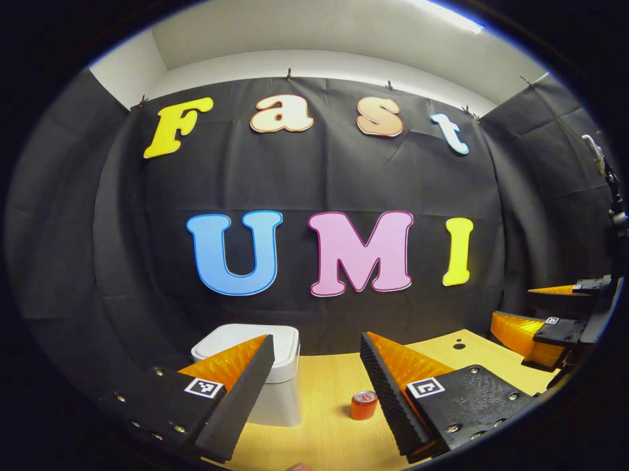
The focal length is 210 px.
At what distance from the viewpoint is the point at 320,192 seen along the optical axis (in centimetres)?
68.6

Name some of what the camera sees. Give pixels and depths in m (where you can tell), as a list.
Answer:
- small red pop can (363, 405)
- white desktop bin (281, 357): 0.326 m
- wooden table (326, 386): 0.524 m
- dark stand (616, 215)

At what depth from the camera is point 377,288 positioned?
67.8cm

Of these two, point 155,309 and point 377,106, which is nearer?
point 155,309

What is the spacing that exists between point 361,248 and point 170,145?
903 millimetres

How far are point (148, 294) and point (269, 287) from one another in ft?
1.785

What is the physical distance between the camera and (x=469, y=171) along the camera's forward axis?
70.8cm

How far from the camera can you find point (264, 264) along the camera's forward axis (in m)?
0.668

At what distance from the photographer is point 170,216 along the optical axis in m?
0.653

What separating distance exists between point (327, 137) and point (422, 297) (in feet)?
2.522

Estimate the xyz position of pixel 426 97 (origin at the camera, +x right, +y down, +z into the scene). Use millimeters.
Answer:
(571, -816, 733)

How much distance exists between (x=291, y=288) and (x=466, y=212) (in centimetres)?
77.4

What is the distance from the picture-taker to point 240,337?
15.99 inches

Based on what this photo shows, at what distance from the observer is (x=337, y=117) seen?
0.702 m

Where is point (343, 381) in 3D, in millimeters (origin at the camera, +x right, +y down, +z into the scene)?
(96, 563, 548)

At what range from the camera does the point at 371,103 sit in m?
0.714
